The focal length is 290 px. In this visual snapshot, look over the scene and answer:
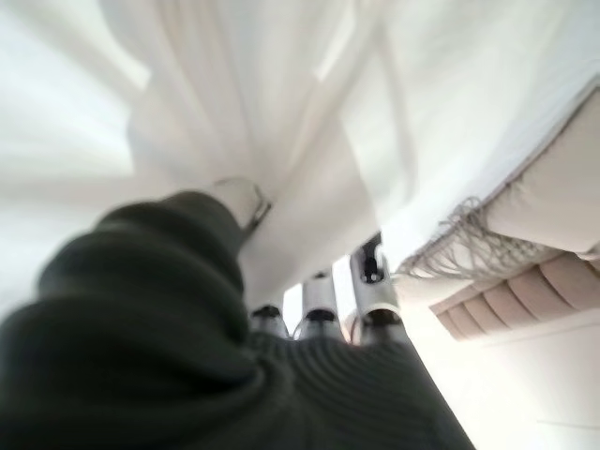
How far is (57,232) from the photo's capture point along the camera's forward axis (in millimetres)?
219

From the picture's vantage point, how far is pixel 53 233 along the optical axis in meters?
0.219

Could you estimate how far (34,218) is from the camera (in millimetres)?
211

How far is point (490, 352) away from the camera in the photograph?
1475mm

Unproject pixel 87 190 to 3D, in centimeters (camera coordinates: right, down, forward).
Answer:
(-13.7, -0.9, 21.2)

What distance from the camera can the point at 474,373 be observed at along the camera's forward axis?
1.612 metres

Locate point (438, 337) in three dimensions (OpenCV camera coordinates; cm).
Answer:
(95.6, 80.5, 176.7)

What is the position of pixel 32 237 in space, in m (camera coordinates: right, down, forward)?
(-0.180, 0.025, 0.216)

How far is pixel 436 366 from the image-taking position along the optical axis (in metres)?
1.891

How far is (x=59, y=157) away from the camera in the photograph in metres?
0.194

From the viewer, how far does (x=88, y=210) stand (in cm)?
21.9

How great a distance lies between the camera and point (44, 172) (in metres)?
0.196
